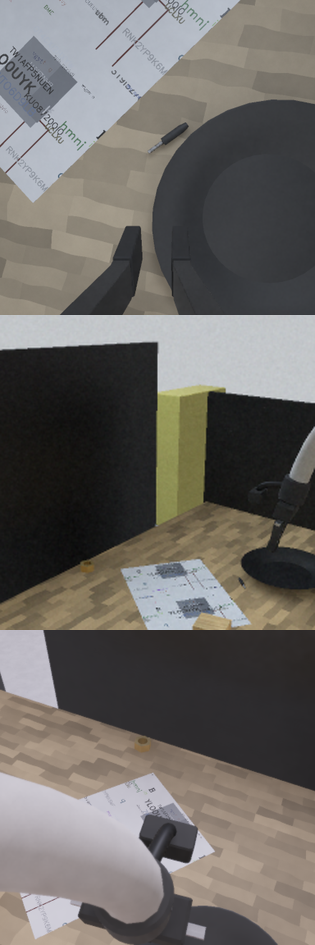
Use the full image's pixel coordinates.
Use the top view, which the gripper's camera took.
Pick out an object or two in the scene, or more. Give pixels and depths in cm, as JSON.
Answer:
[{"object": "plug", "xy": [169, 136], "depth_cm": 19.9}, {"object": "plate", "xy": [285, 216], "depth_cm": 18.9}]

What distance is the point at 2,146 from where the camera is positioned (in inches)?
9.09

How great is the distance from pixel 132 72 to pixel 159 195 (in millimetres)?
125

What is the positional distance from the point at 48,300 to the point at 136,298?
0.093 m

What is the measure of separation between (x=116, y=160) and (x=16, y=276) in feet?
0.536

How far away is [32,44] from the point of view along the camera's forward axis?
0.738 ft

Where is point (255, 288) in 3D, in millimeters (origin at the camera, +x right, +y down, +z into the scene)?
(94, 126, 191)

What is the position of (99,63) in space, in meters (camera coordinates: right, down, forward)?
(-0.058, -0.095, 0.216)

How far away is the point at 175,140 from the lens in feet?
0.677

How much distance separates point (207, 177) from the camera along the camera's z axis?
19.6cm

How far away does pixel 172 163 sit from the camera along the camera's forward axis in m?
0.183

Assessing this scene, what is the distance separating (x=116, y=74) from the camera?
0.214 metres

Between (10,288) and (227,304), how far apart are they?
22.3 centimetres

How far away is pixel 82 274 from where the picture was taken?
221 mm

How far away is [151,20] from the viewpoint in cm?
20.8
